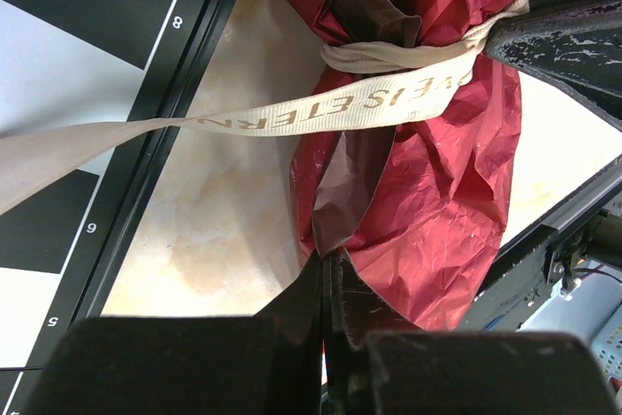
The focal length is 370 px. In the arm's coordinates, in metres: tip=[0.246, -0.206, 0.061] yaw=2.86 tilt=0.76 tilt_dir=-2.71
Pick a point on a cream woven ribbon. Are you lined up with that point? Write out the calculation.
Cream woven ribbon: at (9, 166)
Where the gripper would land if lowered vertically: (271, 214)
Offset right in the image ≈ -0.091 m
Offset up in the image ≈ 0.047 m
Image right, in the arm's axes = (cos(yaw), sin(yaw)) = (cos(2.86), sin(2.86)) = (-0.961, 0.278)
Image up, in the arm's axes = (-sin(yaw), cos(yaw)) = (-0.278, -0.961)
Move = offset right × image right + offset up × image up = -0.091 × (-0.961, 0.278) + 0.047 × (-0.278, -0.961) = (0.074, -0.070) m
Goal = tip + move = (0.246, -0.206) + (0.074, -0.070) = (0.320, -0.276) m
Distance to move = √(0.074² + (-0.070)²) = 0.102 m
Lined up (within 0.02 m)? 0.102 ≥ 0.02, so no
